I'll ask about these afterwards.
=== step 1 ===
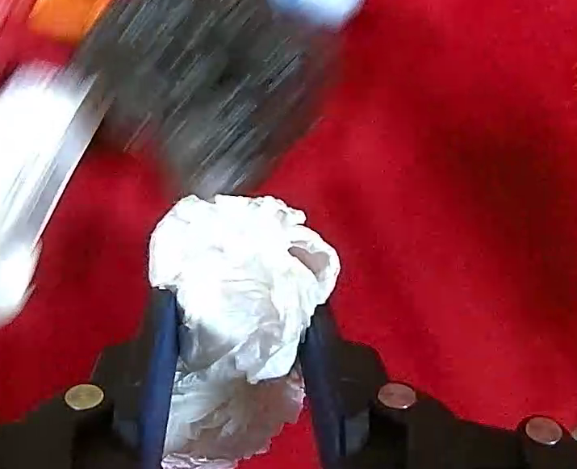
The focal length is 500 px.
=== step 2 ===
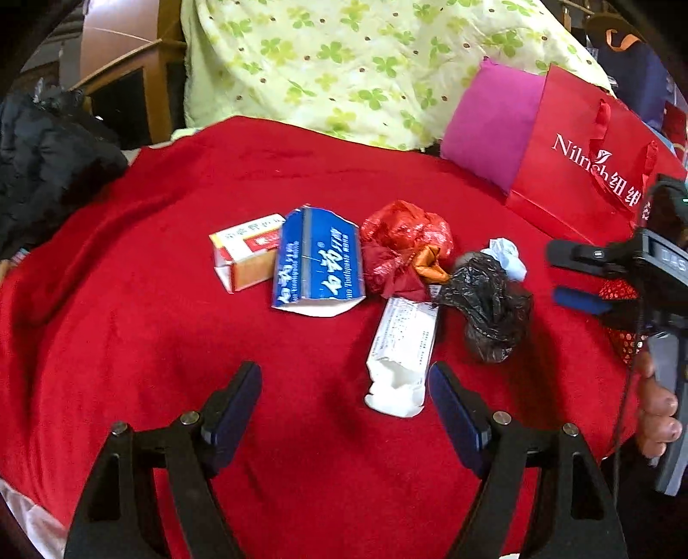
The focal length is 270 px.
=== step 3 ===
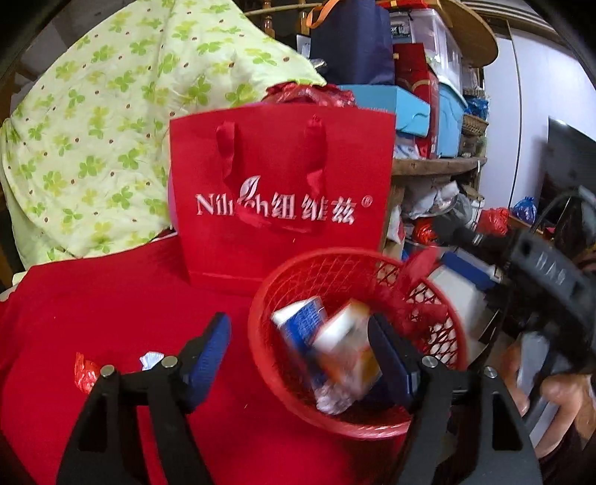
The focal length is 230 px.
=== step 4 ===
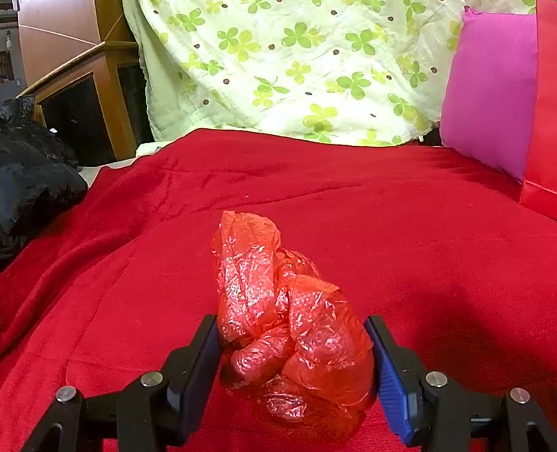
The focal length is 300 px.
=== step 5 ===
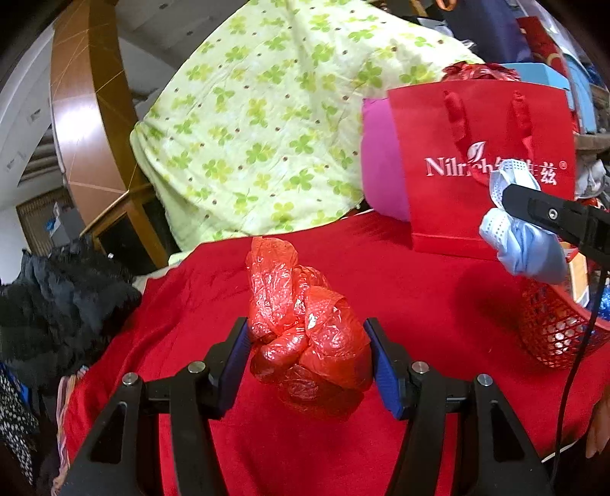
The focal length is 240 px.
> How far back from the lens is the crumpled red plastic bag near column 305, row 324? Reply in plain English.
From where the picture was taken, the crumpled red plastic bag near column 305, row 324 is about 89 millimetres away.
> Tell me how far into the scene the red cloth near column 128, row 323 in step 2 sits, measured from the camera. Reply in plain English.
In camera coordinates, the red cloth near column 128, row 323 in step 2 has a depth of 204 millimetres.
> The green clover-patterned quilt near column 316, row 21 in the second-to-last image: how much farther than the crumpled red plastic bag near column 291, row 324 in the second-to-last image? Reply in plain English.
The green clover-patterned quilt near column 316, row 21 in the second-to-last image sits deeper in the scene than the crumpled red plastic bag near column 291, row 324 in the second-to-last image, by 694 millimetres.
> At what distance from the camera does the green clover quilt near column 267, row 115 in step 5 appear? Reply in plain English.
From the lens, the green clover quilt near column 267, row 115 in step 5 is about 870 millimetres away.
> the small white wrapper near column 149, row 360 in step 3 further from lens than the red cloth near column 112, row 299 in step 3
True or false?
false
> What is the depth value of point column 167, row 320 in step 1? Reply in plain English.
The picture puts point column 167, row 320 in step 1 at a depth of 101 millimetres.
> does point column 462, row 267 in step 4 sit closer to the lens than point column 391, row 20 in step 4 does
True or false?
true
